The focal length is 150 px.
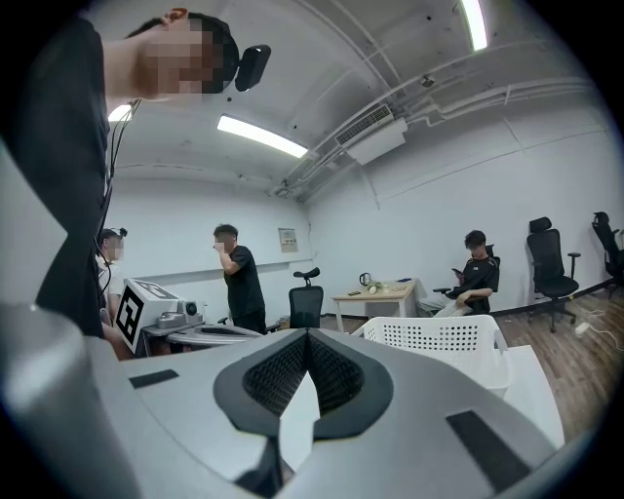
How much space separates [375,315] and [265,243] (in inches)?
101.53

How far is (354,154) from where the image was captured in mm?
2051

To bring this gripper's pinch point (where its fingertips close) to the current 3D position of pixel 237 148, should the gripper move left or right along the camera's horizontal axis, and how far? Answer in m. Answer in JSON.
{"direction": "left", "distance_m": 1.150}

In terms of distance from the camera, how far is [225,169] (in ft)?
6.97

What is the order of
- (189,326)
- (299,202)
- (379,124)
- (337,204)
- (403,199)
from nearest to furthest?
(189,326) → (379,124) → (403,199) → (337,204) → (299,202)

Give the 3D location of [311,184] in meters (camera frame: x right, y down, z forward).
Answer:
(0.078, -1.723, 3.405)

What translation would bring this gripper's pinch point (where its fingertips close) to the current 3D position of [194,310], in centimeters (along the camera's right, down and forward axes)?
(-16.0, 2.8, 7.2)

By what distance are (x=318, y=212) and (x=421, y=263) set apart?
2.43m

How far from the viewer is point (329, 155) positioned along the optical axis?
7.575 ft

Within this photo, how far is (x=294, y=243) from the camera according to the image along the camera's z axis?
3387 mm

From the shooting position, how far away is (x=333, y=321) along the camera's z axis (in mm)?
3015

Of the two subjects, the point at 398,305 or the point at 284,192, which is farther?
the point at 284,192

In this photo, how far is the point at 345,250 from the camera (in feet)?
9.86

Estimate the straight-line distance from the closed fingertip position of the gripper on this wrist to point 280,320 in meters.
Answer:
2.99

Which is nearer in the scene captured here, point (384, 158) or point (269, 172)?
point (384, 158)

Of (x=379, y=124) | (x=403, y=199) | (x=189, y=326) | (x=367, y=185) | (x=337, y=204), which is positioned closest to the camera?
(x=189, y=326)

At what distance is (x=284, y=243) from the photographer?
125.79 inches

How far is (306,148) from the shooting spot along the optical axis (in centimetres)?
181.9

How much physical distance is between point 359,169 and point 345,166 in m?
0.28

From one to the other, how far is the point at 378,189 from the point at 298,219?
195.8 cm

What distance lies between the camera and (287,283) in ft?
10.17

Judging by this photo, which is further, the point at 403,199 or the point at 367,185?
the point at 367,185

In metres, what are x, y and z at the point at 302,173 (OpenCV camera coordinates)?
(-0.120, -1.747, 2.940)

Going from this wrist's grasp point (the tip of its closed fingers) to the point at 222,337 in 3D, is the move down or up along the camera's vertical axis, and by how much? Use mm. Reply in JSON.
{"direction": "down", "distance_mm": 37}

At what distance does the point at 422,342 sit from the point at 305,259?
324.8 cm

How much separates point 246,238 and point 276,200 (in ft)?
3.95

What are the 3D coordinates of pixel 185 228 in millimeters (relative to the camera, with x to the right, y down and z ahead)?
(-1963, -426, 1951)
